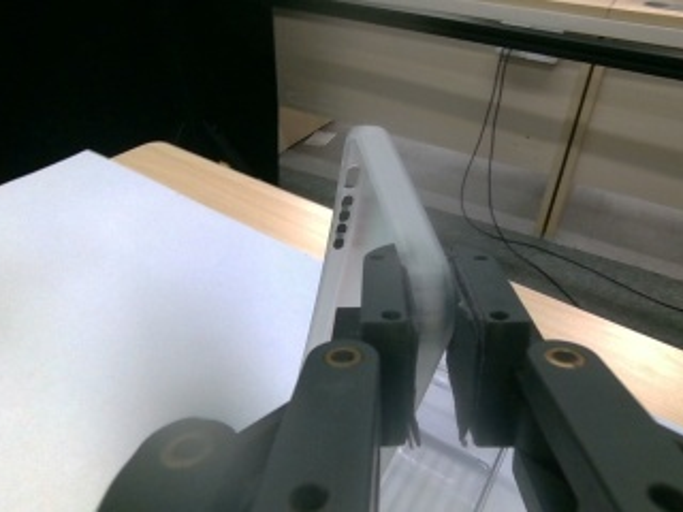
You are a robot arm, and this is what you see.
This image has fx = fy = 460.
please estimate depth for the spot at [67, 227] 53.1 cm
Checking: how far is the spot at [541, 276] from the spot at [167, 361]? 133.4 cm
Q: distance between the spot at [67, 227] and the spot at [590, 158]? 132.2 cm
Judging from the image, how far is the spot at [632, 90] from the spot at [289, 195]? 106.3 cm
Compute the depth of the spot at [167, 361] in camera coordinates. 38.4 cm
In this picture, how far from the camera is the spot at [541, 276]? 145.8 cm
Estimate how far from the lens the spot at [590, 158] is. 131.1 cm
